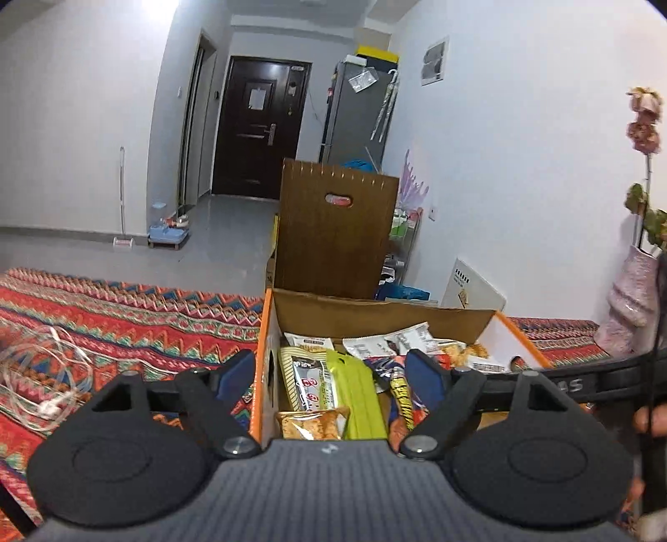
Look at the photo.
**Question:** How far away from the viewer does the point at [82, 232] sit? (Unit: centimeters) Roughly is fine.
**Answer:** The camera is 212 cm from the point at [82, 232].

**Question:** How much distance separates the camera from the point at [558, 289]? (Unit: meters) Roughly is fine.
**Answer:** Its depth is about 0.82 m.

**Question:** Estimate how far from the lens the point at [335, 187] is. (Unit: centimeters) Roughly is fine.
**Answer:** It's about 100 cm away.

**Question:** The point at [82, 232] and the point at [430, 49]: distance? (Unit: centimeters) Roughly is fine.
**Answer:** 323 cm or so.

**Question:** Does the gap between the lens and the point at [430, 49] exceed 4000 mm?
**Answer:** no

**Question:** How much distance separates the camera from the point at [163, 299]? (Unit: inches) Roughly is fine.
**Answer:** About 16 in.

